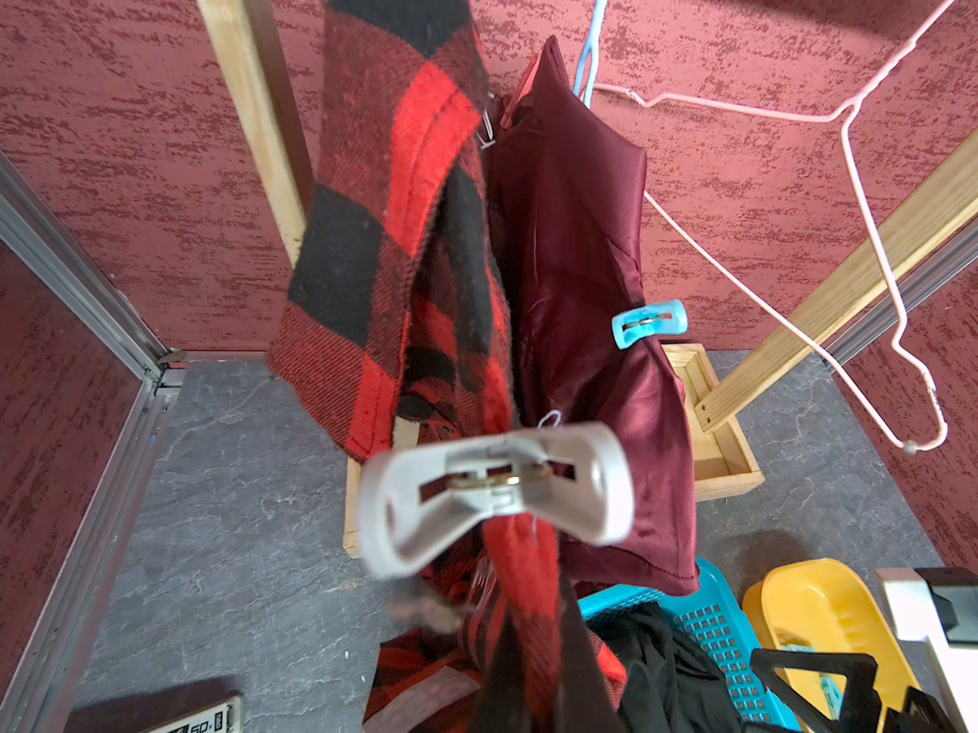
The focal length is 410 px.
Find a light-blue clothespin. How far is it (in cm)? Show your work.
Location: (642, 322)
Endpoints: (613, 333), (686, 313)
Span in the image = √((686 − 613)² + (333 − 313)²) = 76 px
Real span ≈ 3.1 cm
Depth = focal length × real span / span in the image = 410 × 3.1 / 76 = 16.7 cm
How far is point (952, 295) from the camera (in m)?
0.675
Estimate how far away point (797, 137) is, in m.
0.462
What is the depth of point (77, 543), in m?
0.467
